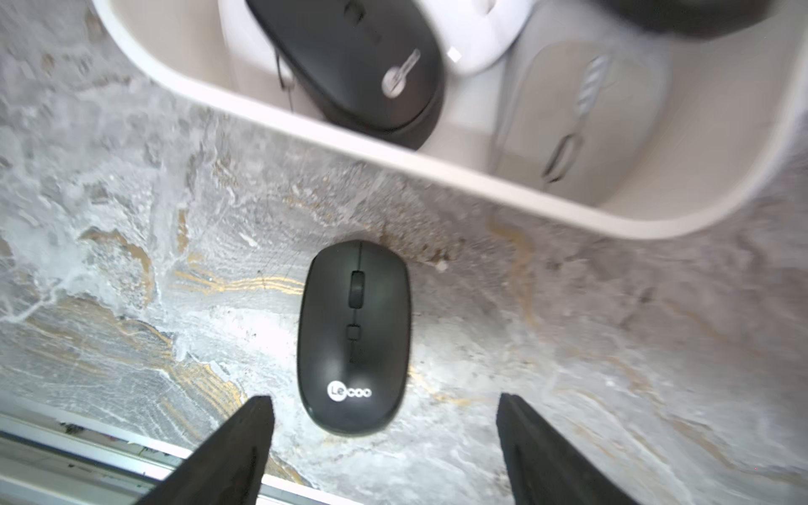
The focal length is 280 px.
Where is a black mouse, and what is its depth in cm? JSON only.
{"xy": [354, 311], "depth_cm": 14.0}
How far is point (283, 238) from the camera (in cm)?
16.5
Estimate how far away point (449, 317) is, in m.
0.17
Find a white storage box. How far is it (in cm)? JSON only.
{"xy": [713, 151], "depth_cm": 10.7}
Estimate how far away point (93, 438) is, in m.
0.19
